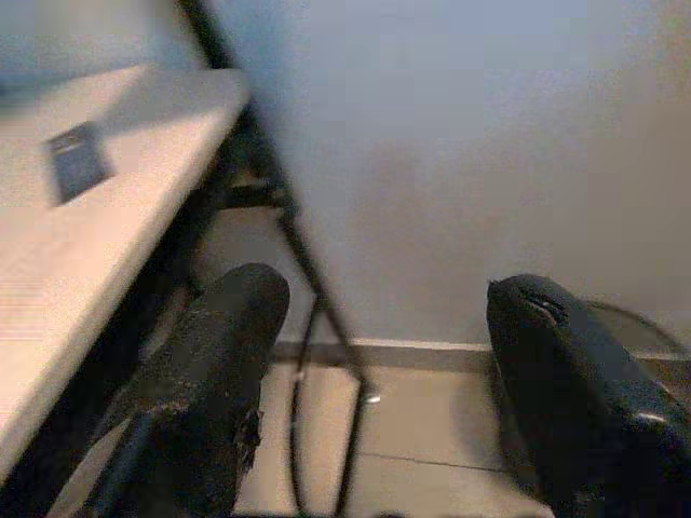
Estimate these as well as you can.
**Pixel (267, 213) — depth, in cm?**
It's 57.1 cm away.

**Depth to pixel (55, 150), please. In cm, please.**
39.2 cm, roughly.

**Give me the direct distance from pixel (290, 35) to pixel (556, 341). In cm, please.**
That's roughly 42.6 cm.

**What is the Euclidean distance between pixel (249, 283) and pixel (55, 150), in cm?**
Close to 40.1 cm.

